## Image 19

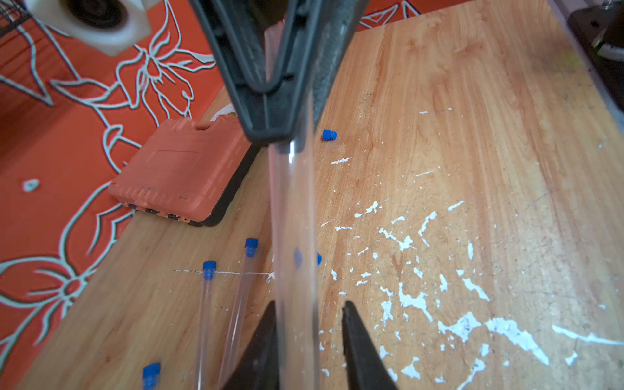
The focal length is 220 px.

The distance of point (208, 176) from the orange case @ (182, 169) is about 7.1 cm.
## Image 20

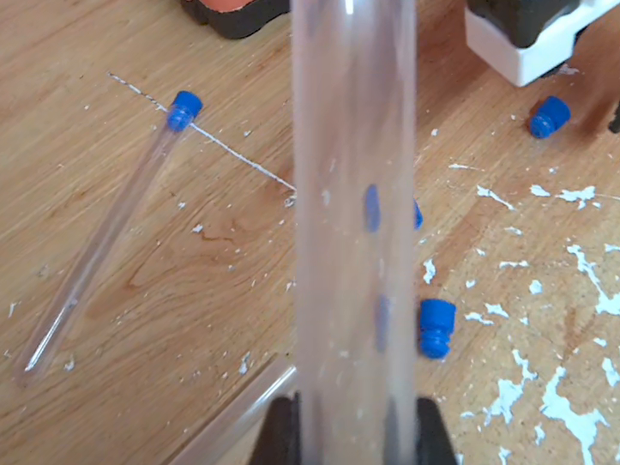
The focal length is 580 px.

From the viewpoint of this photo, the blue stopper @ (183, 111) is 34.8 cm away.
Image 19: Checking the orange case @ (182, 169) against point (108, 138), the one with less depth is the orange case @ (182, 169).
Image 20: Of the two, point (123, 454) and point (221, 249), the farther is point (221, 249).
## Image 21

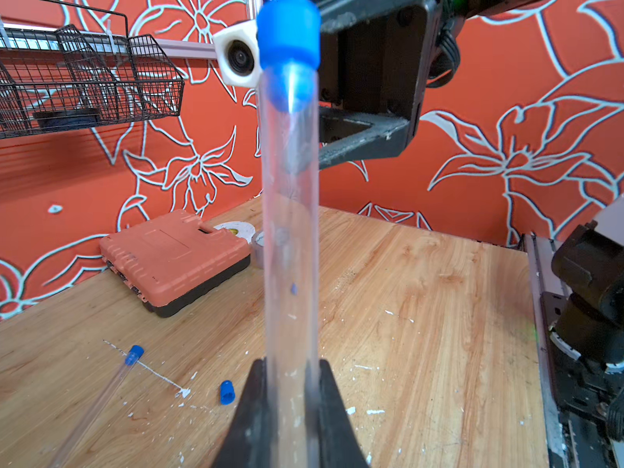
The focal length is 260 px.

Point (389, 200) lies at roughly 76.0 cm from the camera.
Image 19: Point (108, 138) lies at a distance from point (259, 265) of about 41.8 cm.
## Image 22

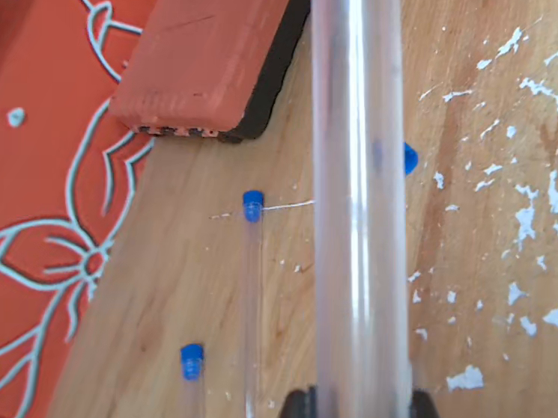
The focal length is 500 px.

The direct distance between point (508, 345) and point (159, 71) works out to 43.5 cm.
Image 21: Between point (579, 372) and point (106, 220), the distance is 79.9 cm.
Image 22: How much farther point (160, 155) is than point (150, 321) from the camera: 11.6 cm.
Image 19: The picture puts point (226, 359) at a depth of 23.5 cm.
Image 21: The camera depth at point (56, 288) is 48.7 cm.
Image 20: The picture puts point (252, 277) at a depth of 29.8 cm.
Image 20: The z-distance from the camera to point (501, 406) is 25.0 cm.
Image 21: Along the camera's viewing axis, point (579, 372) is 32.8 cm out.
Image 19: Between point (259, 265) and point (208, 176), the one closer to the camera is point (259, 265).
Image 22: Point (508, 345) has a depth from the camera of 22.7 cm.
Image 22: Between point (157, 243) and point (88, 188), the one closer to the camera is point (157, 243).
